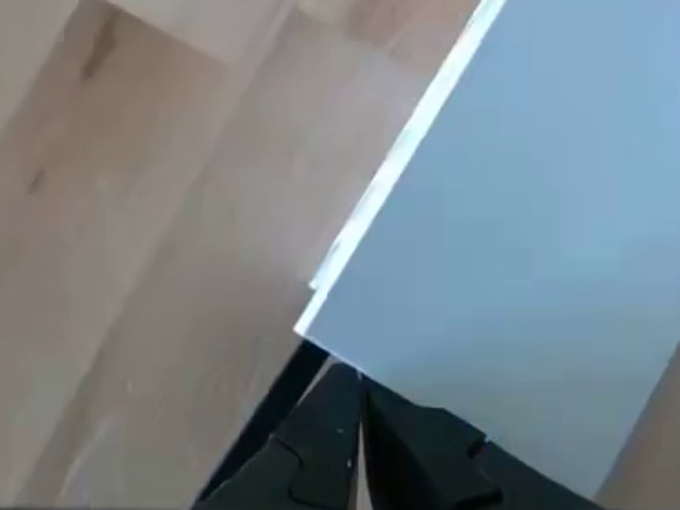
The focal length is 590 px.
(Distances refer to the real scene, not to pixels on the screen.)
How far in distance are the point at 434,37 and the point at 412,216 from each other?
0.089 meters

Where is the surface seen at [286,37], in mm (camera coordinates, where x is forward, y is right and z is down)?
(159, -15, -57)

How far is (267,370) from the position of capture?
0.145m

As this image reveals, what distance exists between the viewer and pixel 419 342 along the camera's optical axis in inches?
3.63

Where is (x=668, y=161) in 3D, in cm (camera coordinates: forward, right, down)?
(9.8, 5.2, -1.5)

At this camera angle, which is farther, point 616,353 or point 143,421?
point 143,421

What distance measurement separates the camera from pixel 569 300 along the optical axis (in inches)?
3.75

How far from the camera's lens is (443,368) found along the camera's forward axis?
0.092m

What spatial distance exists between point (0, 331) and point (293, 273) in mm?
73

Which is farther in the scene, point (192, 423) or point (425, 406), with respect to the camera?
point (192, 423)

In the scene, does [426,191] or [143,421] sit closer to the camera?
[426,191]

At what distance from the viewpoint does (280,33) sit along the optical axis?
159 millimetres

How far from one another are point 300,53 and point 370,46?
19mm

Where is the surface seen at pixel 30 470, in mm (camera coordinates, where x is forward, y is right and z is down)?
(134, -74, 52)

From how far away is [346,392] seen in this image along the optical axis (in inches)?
3.55

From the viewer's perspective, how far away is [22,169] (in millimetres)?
145

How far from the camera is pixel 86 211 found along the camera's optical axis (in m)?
0.146

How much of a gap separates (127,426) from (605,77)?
12.4cm

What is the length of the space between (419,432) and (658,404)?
0.110 metres

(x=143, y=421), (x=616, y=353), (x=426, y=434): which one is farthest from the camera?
(x=143, y=421)

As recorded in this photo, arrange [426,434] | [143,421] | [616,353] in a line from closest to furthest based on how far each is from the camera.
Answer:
[426,434] < [616,353] < [143,421]

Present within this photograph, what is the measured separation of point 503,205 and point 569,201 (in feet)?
0.035

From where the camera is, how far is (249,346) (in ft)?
0.477
